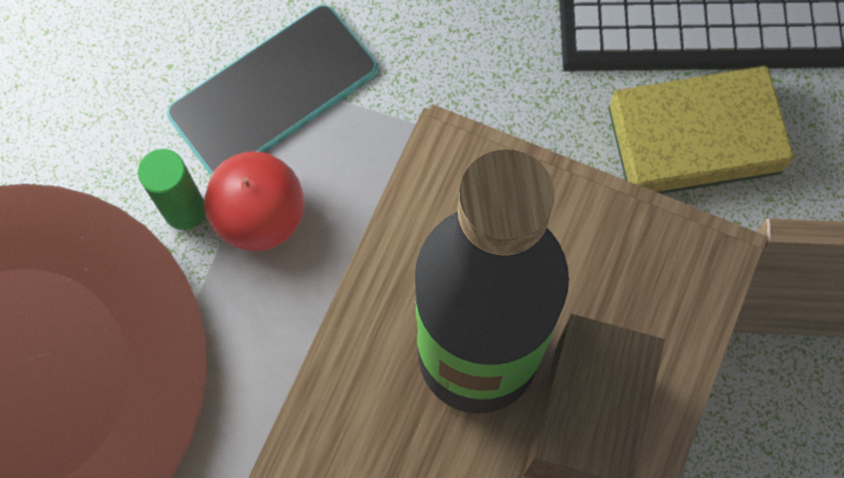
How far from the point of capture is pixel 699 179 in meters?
0.80

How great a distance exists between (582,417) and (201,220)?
38.5 cm

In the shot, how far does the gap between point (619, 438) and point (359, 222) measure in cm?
34.5

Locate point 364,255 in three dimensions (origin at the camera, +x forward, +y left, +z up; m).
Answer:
(0.606, 0.029, -0.008)

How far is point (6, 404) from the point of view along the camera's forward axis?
0.77 m

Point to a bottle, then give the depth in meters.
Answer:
(490, 285), 0.413 meters

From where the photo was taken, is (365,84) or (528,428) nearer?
(528,428)

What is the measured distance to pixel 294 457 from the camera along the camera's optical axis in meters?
0.57

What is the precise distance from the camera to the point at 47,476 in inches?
29.90

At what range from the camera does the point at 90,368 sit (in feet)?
2.56

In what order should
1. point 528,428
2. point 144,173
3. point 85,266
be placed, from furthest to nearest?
point 85,266
point 144,173
point 528,428

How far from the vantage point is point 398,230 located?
0.61 metres

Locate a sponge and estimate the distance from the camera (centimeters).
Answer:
(701,130), 80.5 centimeters

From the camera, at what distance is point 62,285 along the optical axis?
0.80 metres

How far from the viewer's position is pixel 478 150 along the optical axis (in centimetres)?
62.4

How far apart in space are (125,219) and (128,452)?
155mm

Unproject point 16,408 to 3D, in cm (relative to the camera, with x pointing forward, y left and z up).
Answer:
(77.3, 26.6, -11.1)

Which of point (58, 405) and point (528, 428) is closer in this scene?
point (528, 428)

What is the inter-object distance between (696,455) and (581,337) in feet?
0.92
